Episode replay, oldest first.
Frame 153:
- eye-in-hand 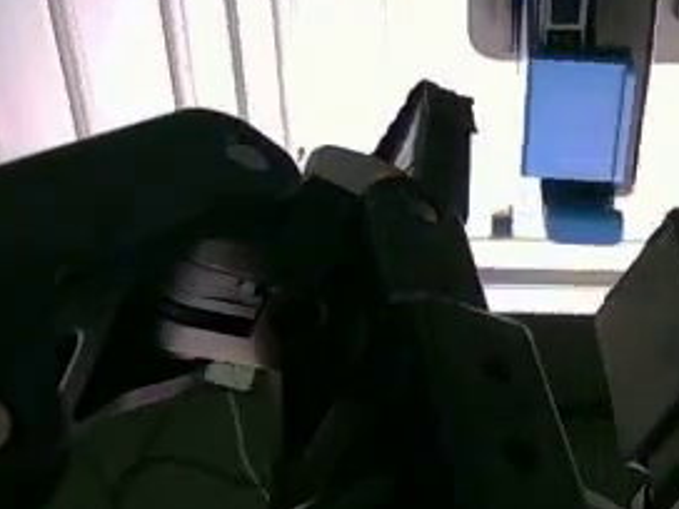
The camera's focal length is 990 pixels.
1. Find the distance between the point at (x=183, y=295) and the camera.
About 4.2 inches.
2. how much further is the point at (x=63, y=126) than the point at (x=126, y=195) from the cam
I'd say 11.6 inches.
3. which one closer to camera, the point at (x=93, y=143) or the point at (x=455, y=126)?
I'd say the point at (x=93, y=143).
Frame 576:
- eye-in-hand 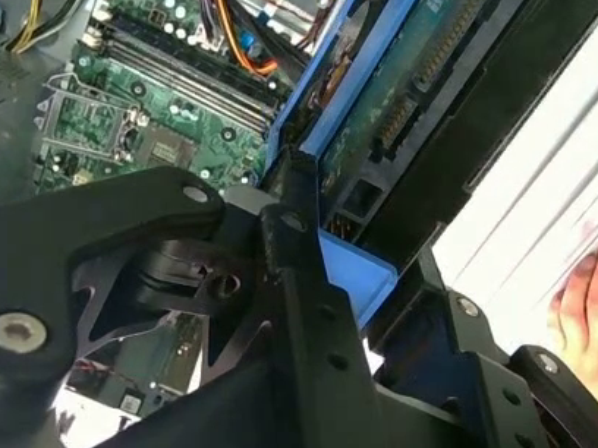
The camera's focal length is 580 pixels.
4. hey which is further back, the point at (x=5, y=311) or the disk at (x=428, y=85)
The disk at (x=428, y=85).
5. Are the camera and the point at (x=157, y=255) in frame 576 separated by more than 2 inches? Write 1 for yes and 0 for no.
1
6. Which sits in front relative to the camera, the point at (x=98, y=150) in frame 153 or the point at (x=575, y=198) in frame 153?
The point at (x=98, y=150) in frame 153 is closer to the camera.
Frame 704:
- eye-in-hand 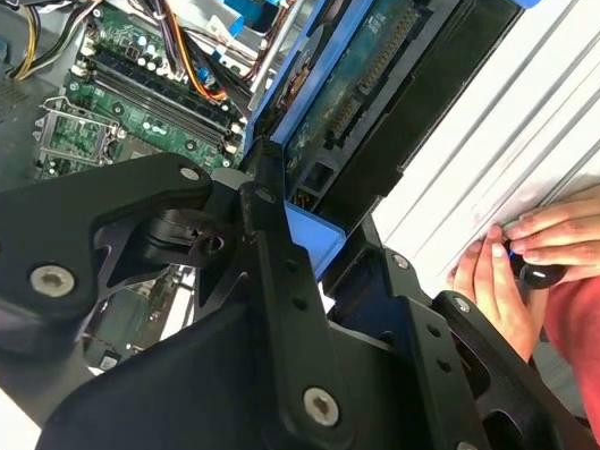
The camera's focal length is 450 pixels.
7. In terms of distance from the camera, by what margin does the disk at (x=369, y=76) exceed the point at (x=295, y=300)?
1.1 inches, approximately.
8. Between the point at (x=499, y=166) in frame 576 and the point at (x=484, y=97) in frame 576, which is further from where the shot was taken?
That would be the point at (x=499, y=166) in frame 576.
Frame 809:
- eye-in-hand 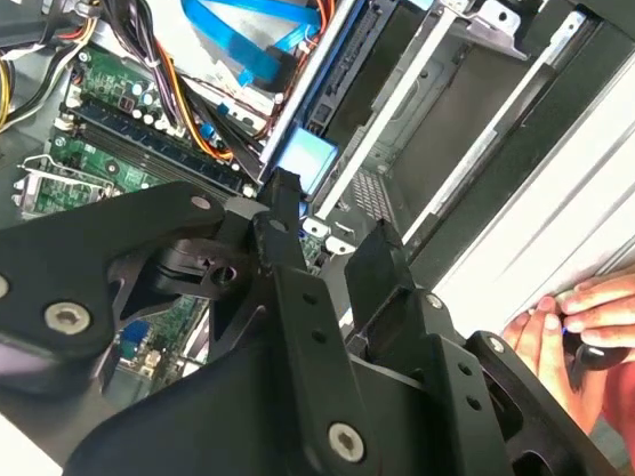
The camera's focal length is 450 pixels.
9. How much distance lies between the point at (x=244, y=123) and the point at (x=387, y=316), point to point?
Estimated: 8.5 inches.
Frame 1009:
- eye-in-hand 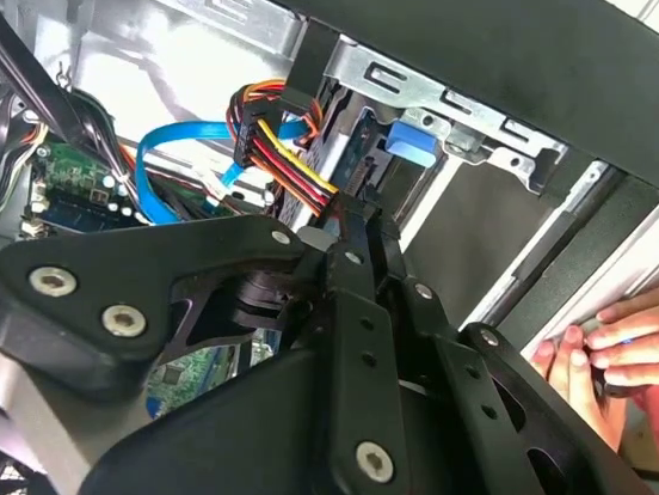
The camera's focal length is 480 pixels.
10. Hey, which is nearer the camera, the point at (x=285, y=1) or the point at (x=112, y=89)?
The point at (x=285, y=1) is nearer the lens.
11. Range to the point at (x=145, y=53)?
Somewhere near 11.4 inches.
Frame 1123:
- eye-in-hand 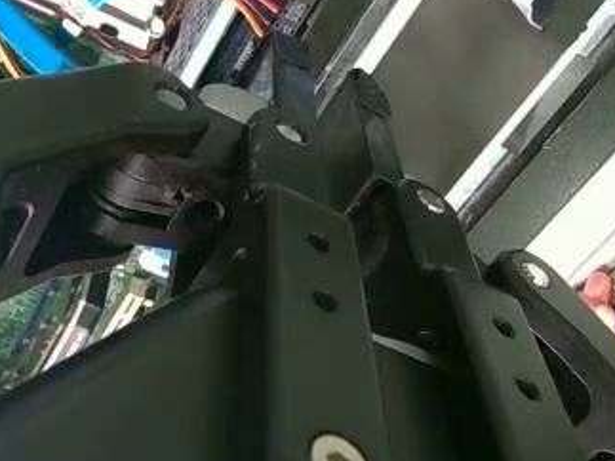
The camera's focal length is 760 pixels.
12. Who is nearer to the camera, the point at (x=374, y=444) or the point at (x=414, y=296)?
Pretty sure it's the point at (x=374, y=444).
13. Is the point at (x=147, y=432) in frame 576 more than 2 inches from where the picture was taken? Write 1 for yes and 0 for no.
1
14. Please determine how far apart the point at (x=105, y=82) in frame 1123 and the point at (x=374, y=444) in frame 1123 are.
The distance is about 2.5 inches.
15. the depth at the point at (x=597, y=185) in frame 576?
It's roughly 18.7 inches from the lens.
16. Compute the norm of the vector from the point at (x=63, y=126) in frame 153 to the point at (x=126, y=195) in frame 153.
About 12.2 inches.
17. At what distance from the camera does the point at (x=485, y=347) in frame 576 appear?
The depth is 4.6 inches.
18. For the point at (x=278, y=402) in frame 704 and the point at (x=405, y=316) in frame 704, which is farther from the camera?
It would be the point at (x=405, y=316) in frame 704.
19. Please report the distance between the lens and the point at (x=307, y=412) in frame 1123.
Looks like 2.8 inches.
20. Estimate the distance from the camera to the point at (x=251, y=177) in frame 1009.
It's 13.2 inches away.
